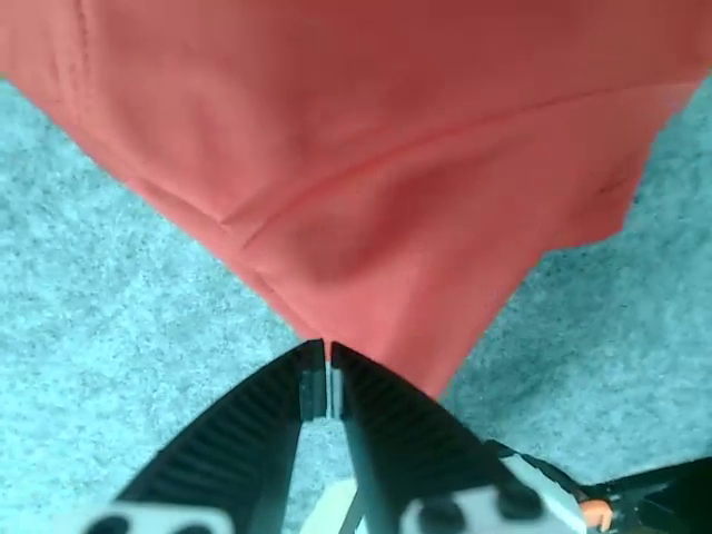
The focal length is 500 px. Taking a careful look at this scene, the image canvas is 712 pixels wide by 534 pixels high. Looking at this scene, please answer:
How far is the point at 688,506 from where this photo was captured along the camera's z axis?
9.25 inches

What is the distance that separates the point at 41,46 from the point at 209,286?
3.11 inches

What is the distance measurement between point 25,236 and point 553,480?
9.11 inches

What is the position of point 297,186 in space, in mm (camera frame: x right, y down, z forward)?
(-16, -24, 146)

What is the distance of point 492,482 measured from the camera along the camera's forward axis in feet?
0.27

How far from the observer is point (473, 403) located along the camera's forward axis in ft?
0.66

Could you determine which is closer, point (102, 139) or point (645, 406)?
point (102, 139)

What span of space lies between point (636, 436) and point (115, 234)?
225mm

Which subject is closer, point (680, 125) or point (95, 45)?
point (95, 45)

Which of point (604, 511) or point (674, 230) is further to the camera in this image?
point (604, 511)

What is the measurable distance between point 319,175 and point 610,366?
5.54 inches

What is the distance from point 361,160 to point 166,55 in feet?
0.18

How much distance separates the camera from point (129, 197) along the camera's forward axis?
14.7cm

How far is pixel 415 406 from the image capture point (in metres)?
0.10

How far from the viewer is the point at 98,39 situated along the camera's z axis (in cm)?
12.5

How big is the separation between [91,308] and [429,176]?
0.386 ft

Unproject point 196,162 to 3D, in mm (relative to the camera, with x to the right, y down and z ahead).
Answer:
(-45, -30, 143)

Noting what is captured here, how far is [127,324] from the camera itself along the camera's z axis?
0.17 meters

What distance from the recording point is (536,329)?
18.7 centimetres

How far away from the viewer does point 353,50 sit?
131mm

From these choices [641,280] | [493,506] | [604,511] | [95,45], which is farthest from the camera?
[604,511]

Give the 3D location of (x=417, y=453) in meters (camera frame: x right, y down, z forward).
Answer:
(0.011, 0.033, 0.091)

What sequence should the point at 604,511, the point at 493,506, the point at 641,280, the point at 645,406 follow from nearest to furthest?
the point at 493,506, the point at 641,280, the point at 645,406, the point at 604,511
